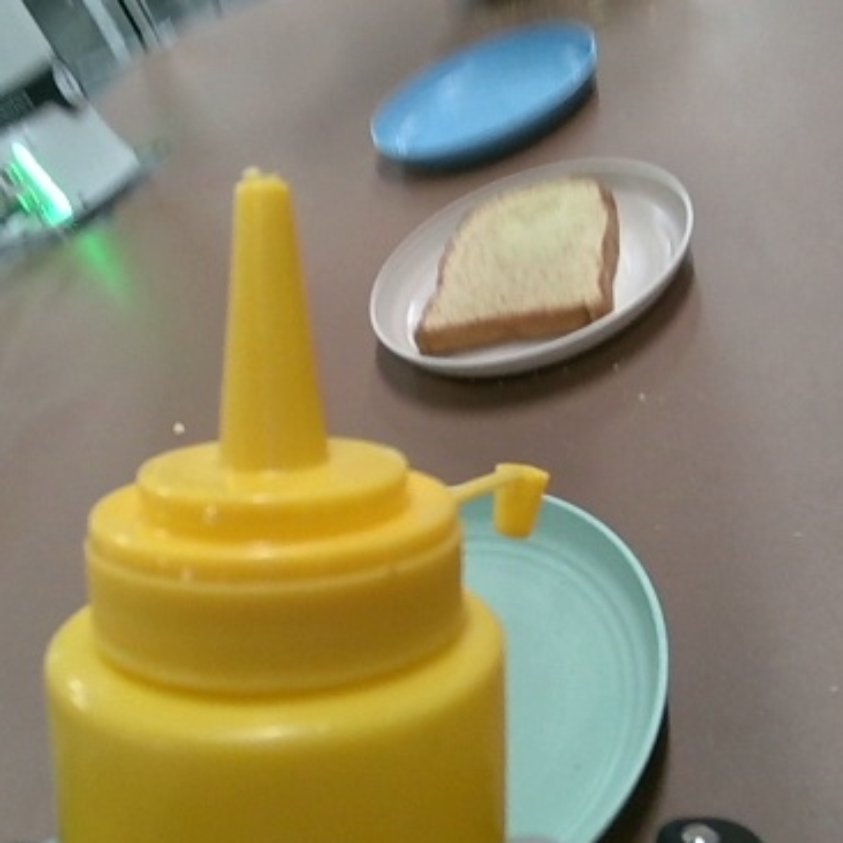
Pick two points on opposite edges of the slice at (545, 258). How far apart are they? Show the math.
Real span: about 10.9 cm
Opposite edges: (439, 277), (618, 246)
Span in pixels = sqrt((618 - 439)^2 + (277 - 246)^2) = 182 px
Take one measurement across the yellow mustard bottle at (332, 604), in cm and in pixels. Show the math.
Real span: about 4.3 cm
Opposite edges: (88, 583), (494, 619)
Span in pixels = sqrt((494 - 88)^2 + (619 - 583)^2) = 408 px
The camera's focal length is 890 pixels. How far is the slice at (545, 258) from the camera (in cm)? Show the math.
Distance = focal length * real span / span in pixels = 890 * 10.9 / 182 = 53.3 cm
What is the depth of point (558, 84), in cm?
72.3
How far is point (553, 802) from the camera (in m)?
0.30
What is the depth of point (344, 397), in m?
0.55
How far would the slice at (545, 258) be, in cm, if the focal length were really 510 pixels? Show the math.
Distance = focal length * real span / span in pixels = 510 * 10.9 / 182 = 30.5 cm
